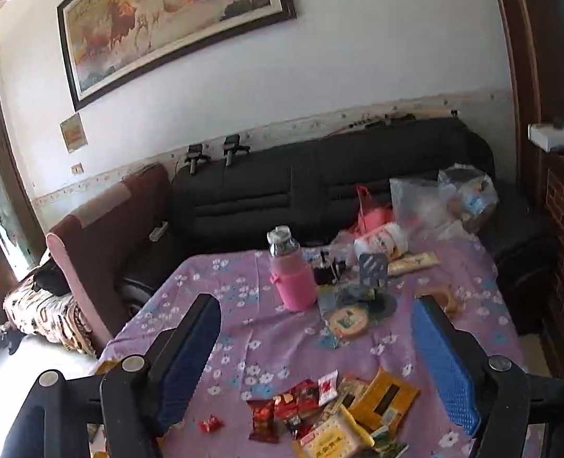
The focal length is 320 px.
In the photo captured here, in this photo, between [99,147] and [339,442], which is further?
[99,147]

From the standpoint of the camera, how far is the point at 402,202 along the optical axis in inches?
47.50

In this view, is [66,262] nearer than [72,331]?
Yes

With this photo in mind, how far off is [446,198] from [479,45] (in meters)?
0.871

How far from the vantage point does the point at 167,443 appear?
1.509 feet

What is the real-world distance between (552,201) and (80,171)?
3.358m

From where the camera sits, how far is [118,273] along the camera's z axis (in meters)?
1.654

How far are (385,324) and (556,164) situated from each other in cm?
103.5

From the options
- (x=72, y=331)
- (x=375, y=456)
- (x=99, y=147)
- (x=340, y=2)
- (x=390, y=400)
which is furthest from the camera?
(x=99, y=147)

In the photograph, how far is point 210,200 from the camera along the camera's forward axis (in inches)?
74.48

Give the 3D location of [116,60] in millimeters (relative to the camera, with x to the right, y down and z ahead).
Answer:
(-1245, -1201, 1885)

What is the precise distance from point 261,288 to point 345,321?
0.270m

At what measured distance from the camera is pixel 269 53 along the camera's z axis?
5.346 feet

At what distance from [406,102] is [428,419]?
1.606m

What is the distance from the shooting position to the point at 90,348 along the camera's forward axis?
164.1cm

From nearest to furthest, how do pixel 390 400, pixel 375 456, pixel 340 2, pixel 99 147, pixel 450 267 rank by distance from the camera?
pixel 375 456 < pixel 390 400 < pixel 450 267 < pixel 340 2 < pixel 99 147

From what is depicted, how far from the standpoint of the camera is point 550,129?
926 millimetres

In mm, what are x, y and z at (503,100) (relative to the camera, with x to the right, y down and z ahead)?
(1193, -695, 1340)

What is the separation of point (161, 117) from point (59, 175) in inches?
59.03

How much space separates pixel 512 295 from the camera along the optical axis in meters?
1.062

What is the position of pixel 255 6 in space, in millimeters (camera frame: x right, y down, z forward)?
(-187, -1282, 1535)

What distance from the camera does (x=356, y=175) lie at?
5.208ft

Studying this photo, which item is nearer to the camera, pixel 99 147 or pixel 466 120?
pixel 466 120
